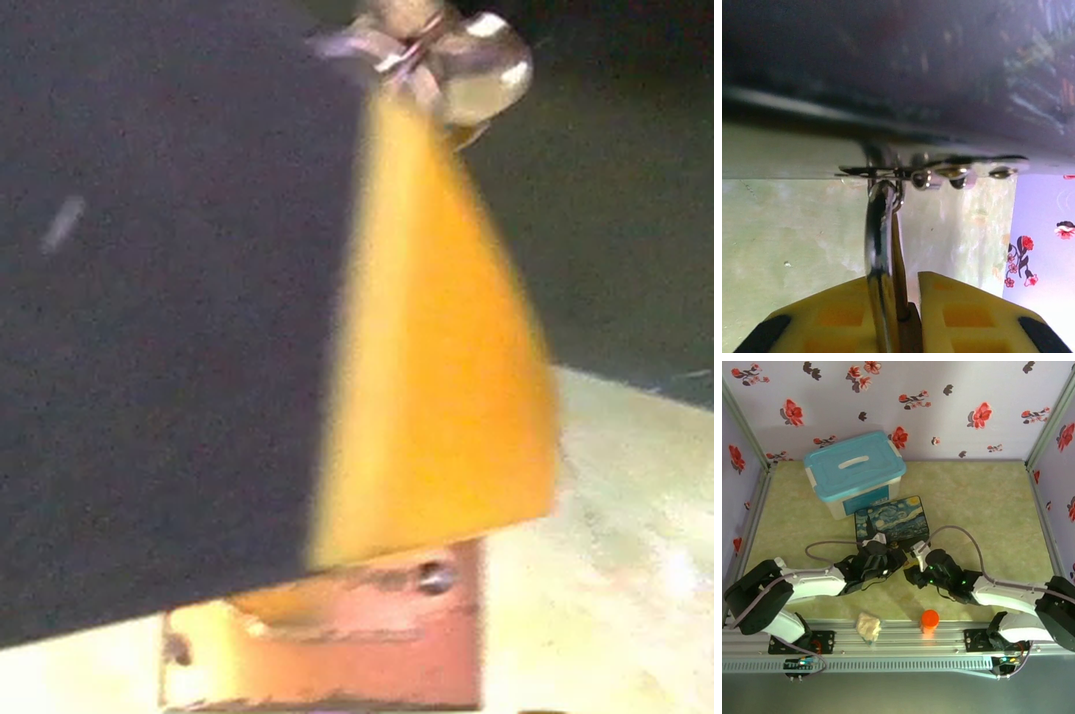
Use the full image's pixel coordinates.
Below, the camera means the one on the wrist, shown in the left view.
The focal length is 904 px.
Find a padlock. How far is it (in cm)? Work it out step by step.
Position in the image: (324, 650)
Edges: (161, 630), (480, 625)
Apparent size = sqrt((480 - 161)^2 + (630 - 625)^2) = 319 px
True size: about 2.9 cm
Distance = focal length * true size / apparent size = 904 * 2.9 / 319 = 8.2 cm
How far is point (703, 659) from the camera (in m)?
0.161
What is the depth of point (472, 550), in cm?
8.6
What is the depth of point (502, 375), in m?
0.074
